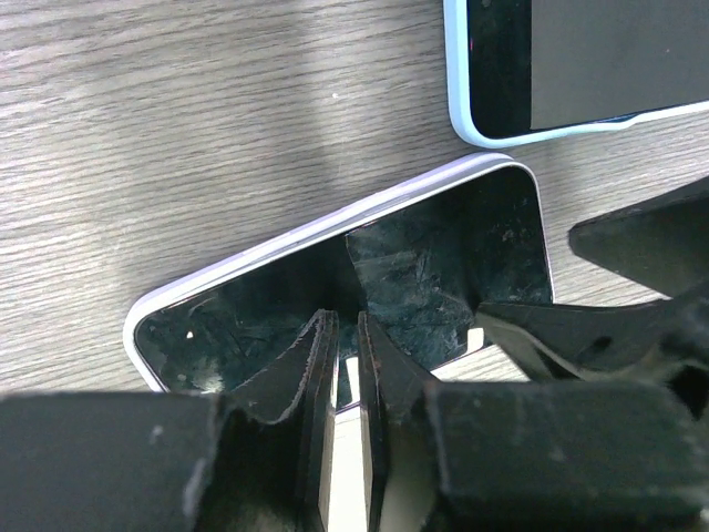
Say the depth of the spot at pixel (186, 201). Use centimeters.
Approx. 14.1 centimeters
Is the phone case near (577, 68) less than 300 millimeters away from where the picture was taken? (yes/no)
Yes
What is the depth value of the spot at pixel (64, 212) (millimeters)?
Approx. 133 millimeters
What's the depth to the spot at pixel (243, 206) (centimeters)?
Approx. 14.6 centimeters
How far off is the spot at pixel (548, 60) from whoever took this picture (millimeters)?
Approx. 143 millimeters
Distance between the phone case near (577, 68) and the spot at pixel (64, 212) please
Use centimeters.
Approx. 17.4 centimeters
